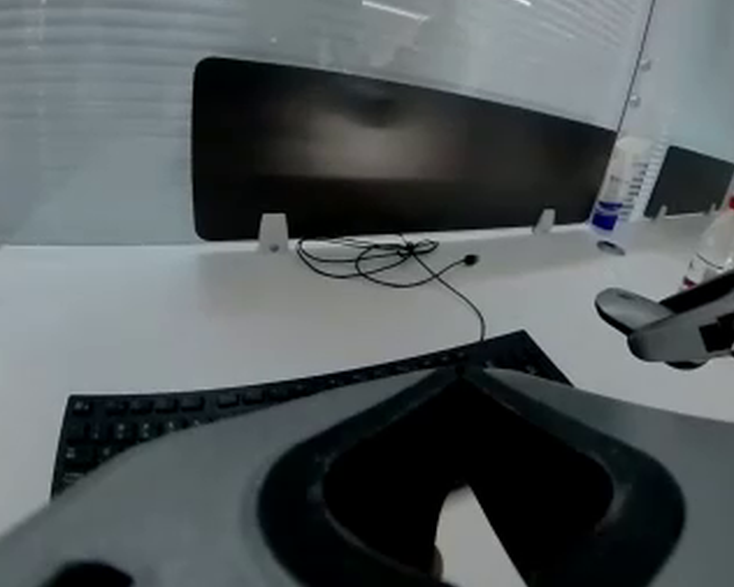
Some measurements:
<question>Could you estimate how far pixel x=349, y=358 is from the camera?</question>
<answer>about 37.2 cm</answer>
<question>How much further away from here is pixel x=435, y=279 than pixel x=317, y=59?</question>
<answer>about 9.9 cm</answer>
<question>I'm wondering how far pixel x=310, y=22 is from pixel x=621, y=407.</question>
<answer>about 50.1 cm</answer>
